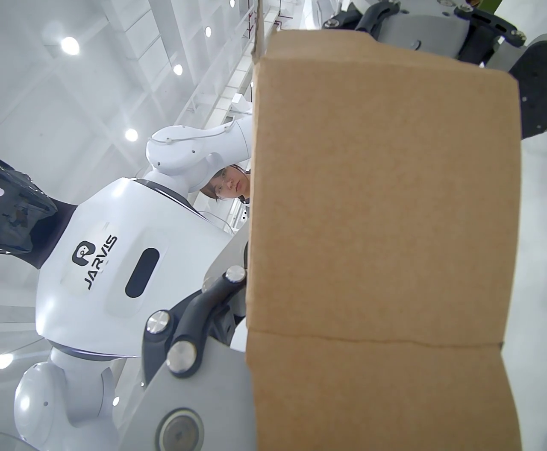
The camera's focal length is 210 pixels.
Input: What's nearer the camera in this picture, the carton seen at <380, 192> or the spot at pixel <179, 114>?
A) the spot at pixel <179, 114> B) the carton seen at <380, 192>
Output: B) the carton seen at <380, 192>
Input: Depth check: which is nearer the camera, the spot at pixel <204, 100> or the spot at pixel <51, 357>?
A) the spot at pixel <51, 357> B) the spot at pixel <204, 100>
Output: A) the spot at pixel <51, 357>
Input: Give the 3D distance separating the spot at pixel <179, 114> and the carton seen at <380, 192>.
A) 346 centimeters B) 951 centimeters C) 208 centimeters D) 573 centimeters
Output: D) 573 centimeters
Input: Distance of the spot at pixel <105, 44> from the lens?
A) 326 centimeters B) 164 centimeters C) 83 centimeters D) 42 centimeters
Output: A) 326 centimeters
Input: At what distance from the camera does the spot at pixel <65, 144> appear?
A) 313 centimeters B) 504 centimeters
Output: A) 313 centimeters
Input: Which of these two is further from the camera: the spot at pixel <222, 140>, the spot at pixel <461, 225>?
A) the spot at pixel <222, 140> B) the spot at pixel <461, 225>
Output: A) the spot at pixel <222, 140>
